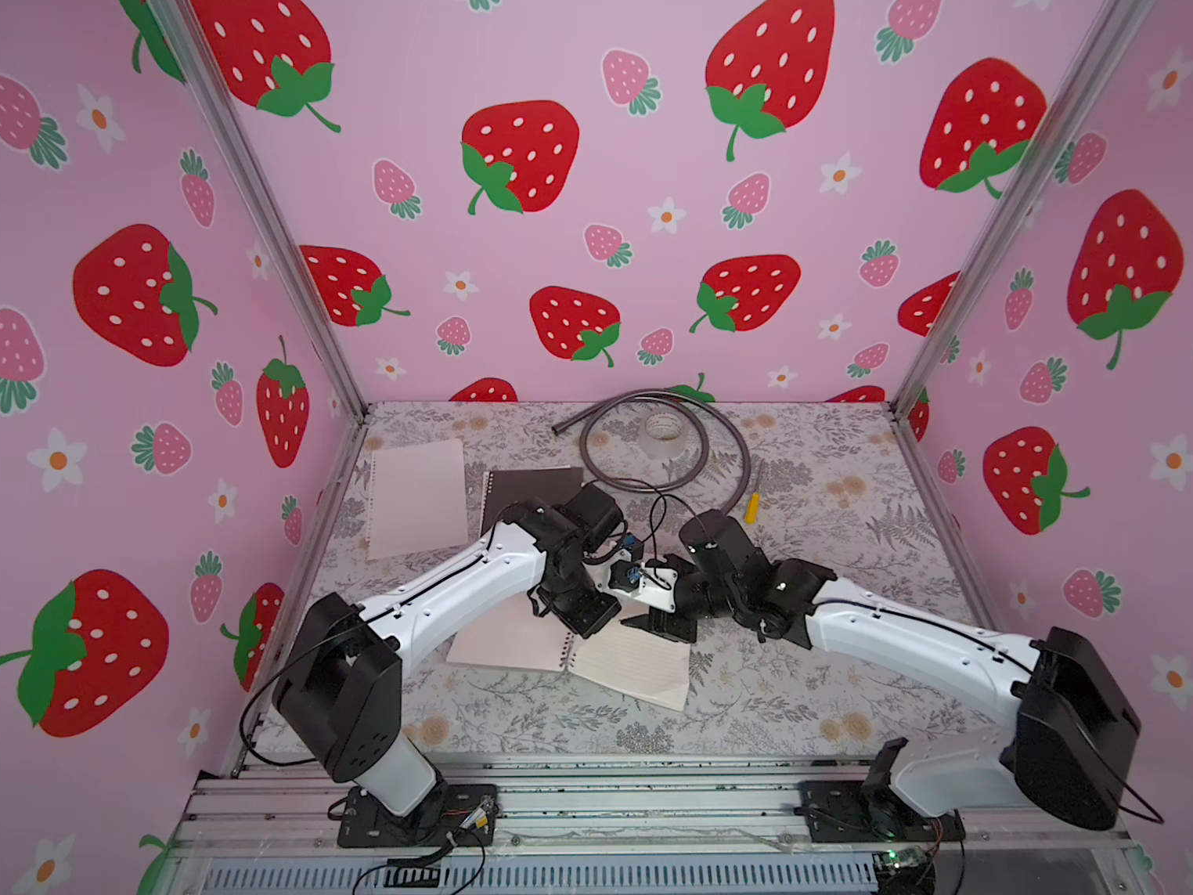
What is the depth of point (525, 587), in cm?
57.7
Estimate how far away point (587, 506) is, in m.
0.68
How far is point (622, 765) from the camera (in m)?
0.82
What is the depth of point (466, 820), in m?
0.73
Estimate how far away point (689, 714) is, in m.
0.84
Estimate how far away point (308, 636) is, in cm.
45.5
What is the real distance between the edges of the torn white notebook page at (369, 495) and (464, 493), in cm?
18.0
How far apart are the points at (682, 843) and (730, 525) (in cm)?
44.5
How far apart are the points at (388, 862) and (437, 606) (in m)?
0.47
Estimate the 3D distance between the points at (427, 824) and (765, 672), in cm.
51.4
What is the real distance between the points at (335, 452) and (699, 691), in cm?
87.5
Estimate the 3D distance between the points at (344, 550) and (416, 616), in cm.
62.4
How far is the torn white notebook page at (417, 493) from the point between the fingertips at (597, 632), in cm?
48.4
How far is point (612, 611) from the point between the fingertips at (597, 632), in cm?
10.8
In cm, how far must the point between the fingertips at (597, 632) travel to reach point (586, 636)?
10.9
